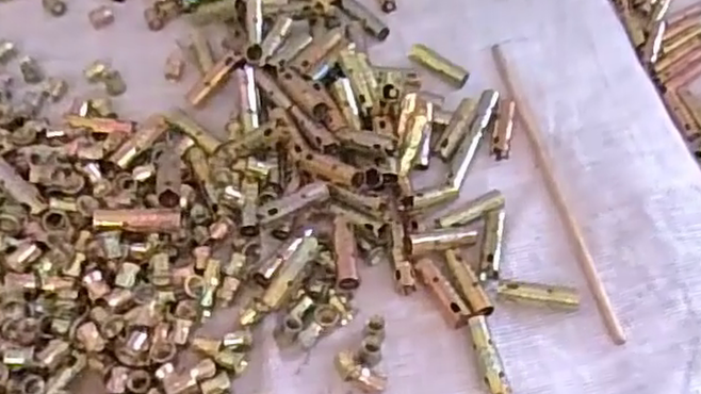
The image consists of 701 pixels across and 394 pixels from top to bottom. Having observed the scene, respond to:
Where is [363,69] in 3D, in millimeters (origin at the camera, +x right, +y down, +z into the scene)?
(8, -76, 443)

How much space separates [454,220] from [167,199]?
5.86 inches

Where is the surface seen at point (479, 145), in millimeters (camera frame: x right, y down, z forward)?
(76, -30, 429)

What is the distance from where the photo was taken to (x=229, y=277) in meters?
0.375

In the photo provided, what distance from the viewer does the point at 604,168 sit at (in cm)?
42.9

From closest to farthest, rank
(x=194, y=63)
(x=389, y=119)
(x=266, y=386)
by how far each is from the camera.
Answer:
(x=266, y=386)
(x=389, y=119)
(x=194, y=63)

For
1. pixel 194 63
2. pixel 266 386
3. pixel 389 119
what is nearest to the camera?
pixel 266 386

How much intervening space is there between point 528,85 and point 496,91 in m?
0.021

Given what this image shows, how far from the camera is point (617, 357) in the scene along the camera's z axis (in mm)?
349

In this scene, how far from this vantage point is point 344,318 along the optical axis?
14.39 inches

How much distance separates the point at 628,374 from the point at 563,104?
0.596ft

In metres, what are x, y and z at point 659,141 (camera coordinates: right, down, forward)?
(0.192, -0.035, 0.444)

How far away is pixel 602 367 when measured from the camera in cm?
34.7

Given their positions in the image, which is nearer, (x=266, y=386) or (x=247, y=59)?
(x=266, y=386)

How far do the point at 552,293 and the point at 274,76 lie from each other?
205mm

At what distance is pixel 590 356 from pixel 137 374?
0.215 meters

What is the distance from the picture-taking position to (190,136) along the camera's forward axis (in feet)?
1.419

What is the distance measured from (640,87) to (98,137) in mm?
335

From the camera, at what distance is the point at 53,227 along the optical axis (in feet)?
1.227

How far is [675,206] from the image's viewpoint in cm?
41.1

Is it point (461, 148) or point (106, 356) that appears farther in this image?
point (461, 148)

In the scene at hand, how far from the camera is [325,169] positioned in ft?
1.278

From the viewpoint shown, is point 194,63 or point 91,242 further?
point 194,63
